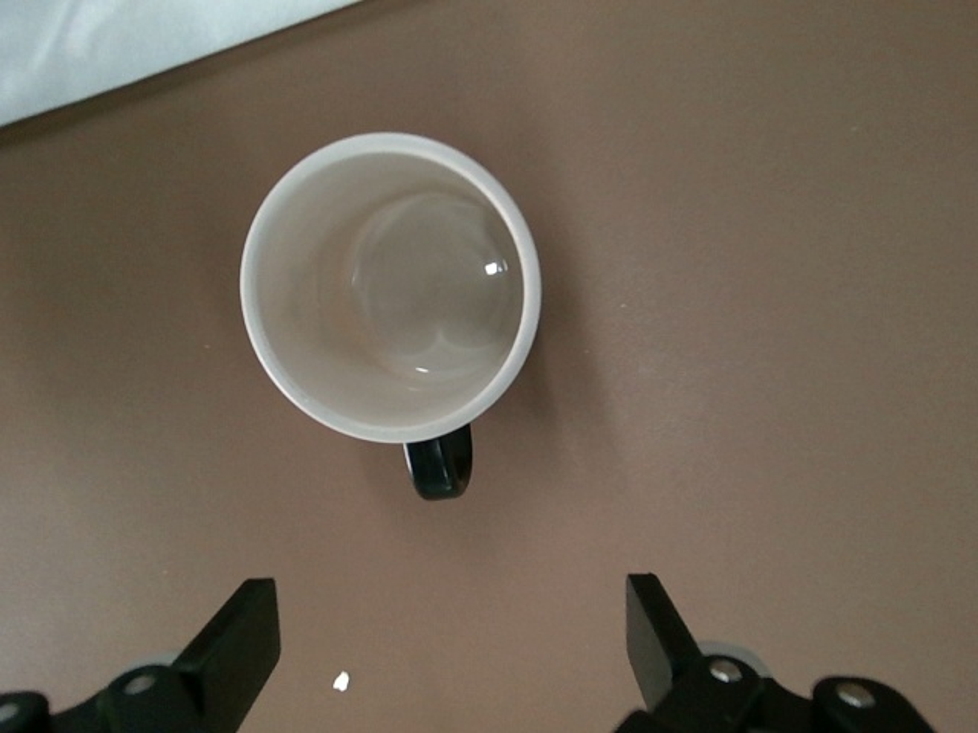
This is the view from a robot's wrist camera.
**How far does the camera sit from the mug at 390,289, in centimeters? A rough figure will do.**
Roughly 27 cm.

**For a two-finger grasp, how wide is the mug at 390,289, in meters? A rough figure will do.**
0.10 m

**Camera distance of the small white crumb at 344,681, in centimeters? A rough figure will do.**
Somewhere near 30 cm.

